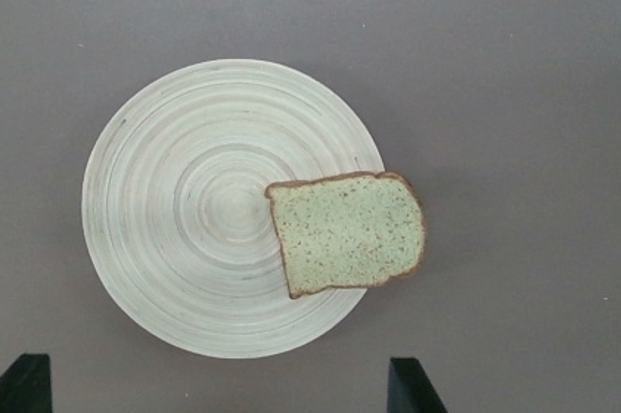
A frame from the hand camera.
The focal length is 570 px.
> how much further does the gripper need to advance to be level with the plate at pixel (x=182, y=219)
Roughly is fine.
The plate at pixel (x=182, y=219): 0.42 meters.
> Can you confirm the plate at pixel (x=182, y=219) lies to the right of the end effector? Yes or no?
No.
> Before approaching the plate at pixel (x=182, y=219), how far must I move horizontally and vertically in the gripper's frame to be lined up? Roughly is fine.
Move 0.07 meters to the left and 0.04 meters down.
